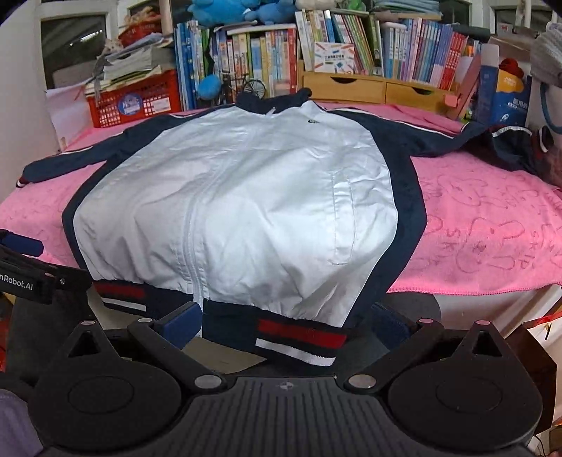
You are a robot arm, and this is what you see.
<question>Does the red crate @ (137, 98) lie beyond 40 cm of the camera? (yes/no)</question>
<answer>Yes.</answer>
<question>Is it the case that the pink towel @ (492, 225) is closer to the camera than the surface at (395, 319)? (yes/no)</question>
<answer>No.</answer>
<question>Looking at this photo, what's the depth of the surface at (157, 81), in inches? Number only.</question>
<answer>23.8</answer>
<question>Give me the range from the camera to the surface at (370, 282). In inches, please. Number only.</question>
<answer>8.2</answer>
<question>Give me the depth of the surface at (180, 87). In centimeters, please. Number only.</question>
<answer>63.5</answer>
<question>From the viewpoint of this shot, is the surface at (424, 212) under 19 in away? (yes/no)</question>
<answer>Yes.</answer>
